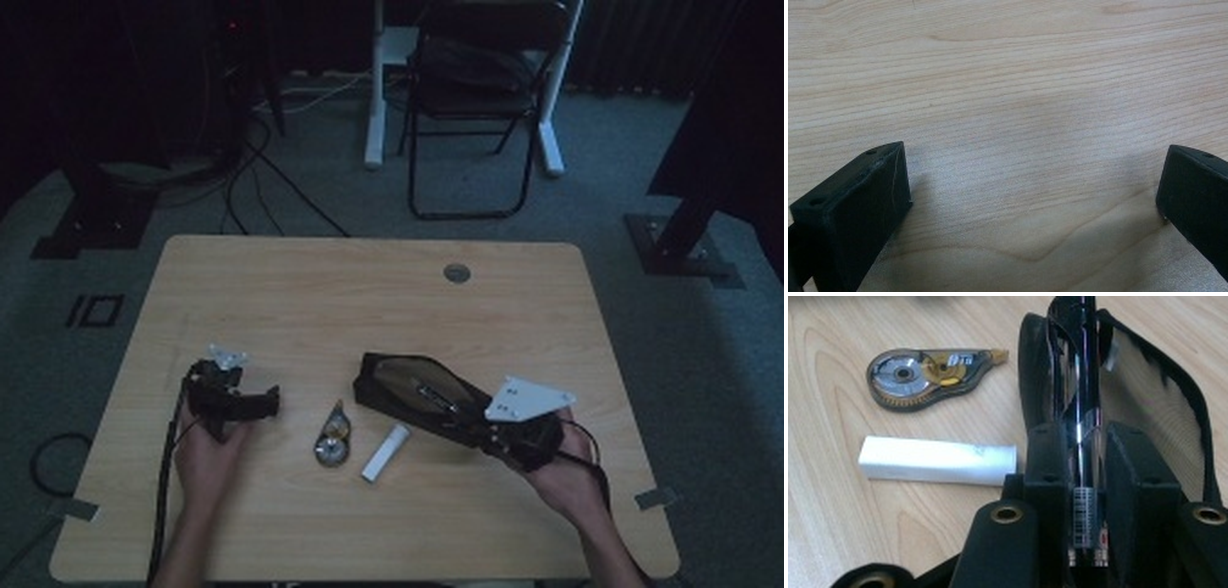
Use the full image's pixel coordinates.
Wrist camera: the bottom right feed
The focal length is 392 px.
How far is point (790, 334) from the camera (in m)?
0.291
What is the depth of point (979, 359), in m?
0.287
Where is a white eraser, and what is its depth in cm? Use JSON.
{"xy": [935, 459], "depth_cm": 22.4}
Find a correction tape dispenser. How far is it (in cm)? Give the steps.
Position in the image: (921, 377)
Endpoints: (867, 380), (979, 380)
Size in the image = 979 - 867 = 112 px
Actual size ≈ 7.4 cm
Depth = focal length · actual size / size in the image = 392 · 7.4 / 112 = 25.9 cm
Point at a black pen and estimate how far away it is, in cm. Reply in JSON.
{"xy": [1080, 392], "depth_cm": 12.2}
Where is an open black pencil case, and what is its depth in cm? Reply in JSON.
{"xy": [1167, 392], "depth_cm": 23.1}
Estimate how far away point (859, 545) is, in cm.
20.8
